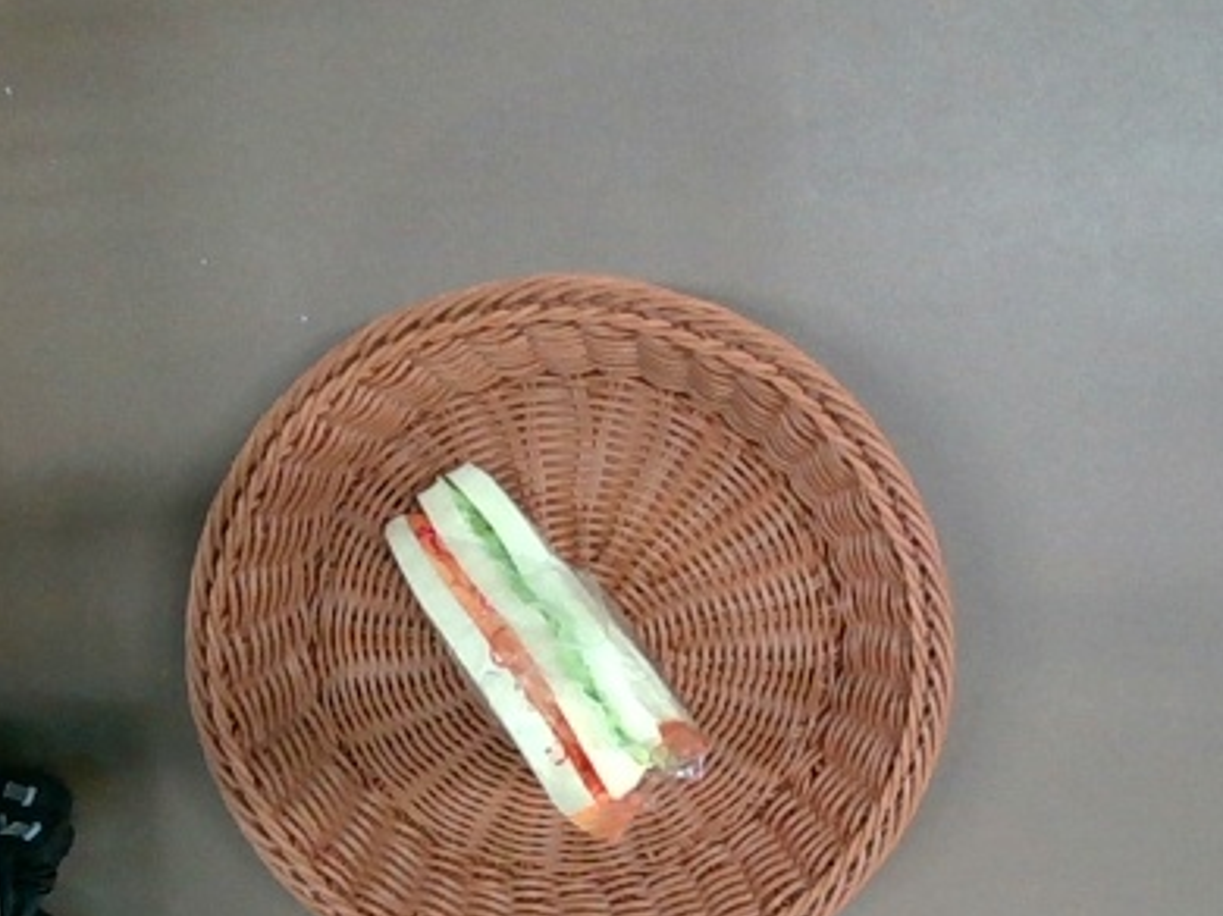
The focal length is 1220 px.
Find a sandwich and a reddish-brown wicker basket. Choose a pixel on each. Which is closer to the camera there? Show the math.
Sandwich: at (566, 679), depth: about 41.3 cm
Reddish-brown wicker basket: at (685, 453), depth: about 48.7 cm
Compare the depths: 41.3 < 48.7
Answer: sandwich
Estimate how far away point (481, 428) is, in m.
0.485
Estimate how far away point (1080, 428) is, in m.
0.500
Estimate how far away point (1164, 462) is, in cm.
50.4
